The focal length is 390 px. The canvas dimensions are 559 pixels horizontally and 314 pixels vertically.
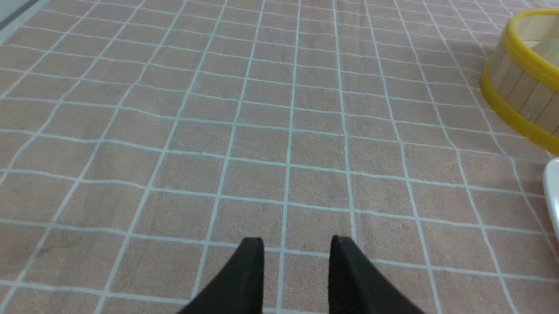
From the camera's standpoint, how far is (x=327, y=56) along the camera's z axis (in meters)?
0.449

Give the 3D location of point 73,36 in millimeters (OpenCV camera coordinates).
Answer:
(-216, -131, 412)

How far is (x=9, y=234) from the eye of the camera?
237 millimetres

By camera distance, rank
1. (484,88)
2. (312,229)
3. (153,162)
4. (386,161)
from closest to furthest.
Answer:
(312,229)
(153,162)
(386,161)
(484,88)

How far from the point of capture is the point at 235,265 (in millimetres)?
96

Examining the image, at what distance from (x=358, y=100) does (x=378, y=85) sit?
42mm

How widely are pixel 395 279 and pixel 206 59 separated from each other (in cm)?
28.6

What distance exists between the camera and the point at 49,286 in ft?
0.714

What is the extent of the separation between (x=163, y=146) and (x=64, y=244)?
10.1 cm

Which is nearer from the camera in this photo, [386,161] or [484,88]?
[386,161]

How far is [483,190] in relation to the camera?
0.317 meters

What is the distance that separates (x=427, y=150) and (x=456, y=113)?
0.258 ft

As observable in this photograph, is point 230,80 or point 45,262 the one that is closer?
point 45,262

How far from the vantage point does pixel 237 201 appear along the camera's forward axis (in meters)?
0.278

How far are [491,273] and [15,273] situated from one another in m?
0.289

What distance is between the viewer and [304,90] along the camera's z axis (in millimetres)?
392

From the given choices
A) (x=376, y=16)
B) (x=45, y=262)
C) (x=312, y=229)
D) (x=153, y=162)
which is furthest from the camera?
(x=376, y=16)

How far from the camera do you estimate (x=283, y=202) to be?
0.925ft

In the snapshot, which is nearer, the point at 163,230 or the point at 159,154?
the point at 163,230

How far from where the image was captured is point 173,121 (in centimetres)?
33.2

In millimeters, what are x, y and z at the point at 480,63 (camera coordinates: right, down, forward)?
(241, -119, 482)

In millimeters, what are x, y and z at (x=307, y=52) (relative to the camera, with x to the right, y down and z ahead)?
(30, -126, 450)

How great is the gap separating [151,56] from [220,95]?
3.73 inches
